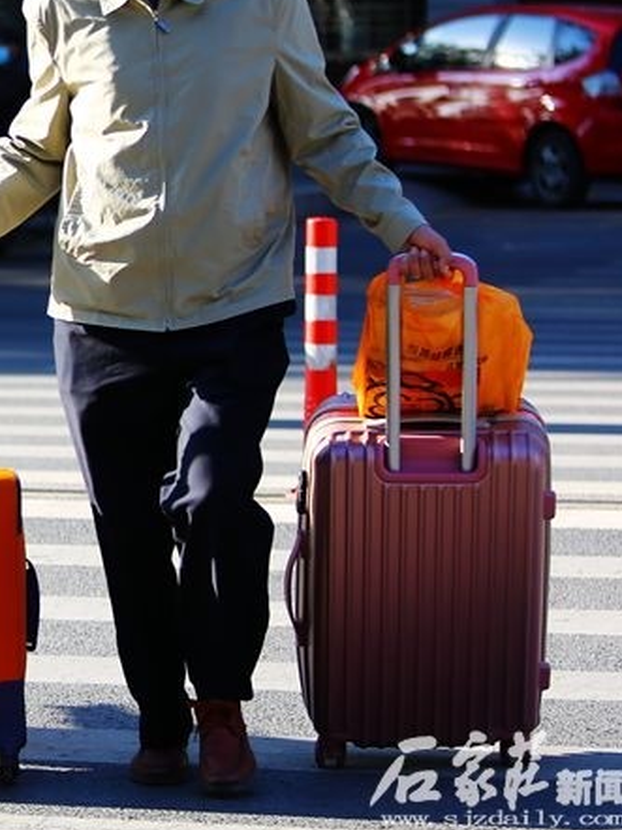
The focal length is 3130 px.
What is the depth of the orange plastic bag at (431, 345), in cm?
639.1
